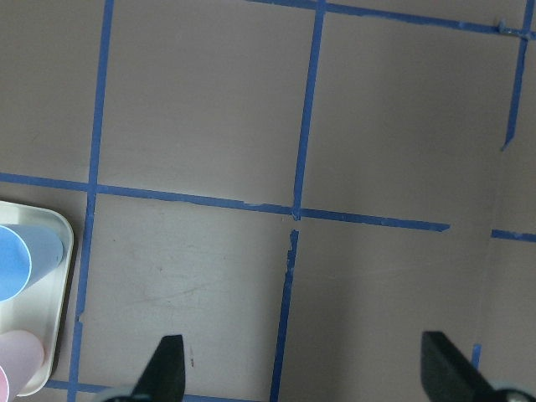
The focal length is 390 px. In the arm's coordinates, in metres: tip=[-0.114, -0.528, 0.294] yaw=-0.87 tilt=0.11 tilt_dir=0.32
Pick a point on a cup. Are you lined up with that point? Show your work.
Cup: pixel (30, 249)
Where the gripper would land: (273, 247)
Gap right in the image ~ -0.235 m
Gap up in the image ~ 0.016 m
Image right, in the arm's axes = (cos(yaw), sin(yaw)) = (cos(-0.87), sin(-0.87)) = (0.645, -0.764)
Image up, in the arm's axes = (-sin(yaw), cos(yaw)) = (0.764, 0.645)
Move = gap right * image right + gap up * image up = -0.235 * (0.645, -0.764) + 0.016 * (0.764, 0.645) = (-0.139, 0.190) m
New position = tip + move = (-0.114, -0.528) + (-0.139, 0.190) = (-0.253, -0.338) m
Distance to move = sqrt((-0.139)**2 + 0.190**2) = 0.235 m
Lined up (within 0.02 m)? 0.235 >= 0.02, so no
